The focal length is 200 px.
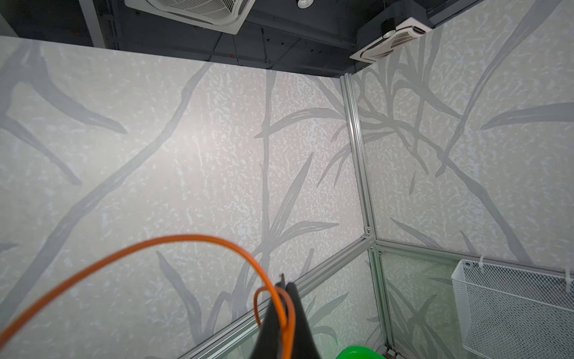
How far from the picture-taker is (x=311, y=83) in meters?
0.633

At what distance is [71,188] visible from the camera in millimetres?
316

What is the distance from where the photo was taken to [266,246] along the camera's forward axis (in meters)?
0.517

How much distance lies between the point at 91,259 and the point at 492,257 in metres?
0.861

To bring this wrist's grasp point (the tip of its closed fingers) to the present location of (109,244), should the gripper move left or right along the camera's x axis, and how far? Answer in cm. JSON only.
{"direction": "left", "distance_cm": 29.9}

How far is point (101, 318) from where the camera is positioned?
0.330 m

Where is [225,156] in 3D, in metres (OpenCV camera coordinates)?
(-0.140, -0.048, 0.464)

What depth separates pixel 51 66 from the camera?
0.306 metres

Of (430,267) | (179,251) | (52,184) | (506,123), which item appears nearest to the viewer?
(52,184)

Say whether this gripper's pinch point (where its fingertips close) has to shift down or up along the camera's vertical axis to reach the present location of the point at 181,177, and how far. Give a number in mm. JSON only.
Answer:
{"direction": "up", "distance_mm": 53}

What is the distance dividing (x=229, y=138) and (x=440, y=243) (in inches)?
25.93

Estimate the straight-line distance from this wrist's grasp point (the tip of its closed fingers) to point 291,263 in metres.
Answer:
0.497

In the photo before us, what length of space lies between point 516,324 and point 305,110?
2.289 ft

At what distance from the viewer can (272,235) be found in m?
0.531

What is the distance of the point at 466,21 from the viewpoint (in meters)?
0.463

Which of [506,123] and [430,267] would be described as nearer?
[506,123]

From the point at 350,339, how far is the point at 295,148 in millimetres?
630

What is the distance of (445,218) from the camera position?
0.574m

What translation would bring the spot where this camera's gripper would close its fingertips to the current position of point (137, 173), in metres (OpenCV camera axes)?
(-0.270, -0.059, 0.273)

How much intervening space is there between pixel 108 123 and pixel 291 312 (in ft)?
1.414

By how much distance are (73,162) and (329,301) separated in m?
0.689

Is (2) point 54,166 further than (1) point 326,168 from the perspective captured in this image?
No

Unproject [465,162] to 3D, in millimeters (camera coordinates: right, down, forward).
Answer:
(462, -39, 516)

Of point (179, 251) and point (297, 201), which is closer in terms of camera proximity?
point (179, 251)

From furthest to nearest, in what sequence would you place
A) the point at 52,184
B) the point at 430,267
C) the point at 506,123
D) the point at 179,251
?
1. the point at 430,267
2. the point at 506,123
3. the point at 179,251
4. the point at 52,184

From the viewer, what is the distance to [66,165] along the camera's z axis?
314mm

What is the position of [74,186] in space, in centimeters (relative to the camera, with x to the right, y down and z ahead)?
(-33.6, 1.1, 31.8)
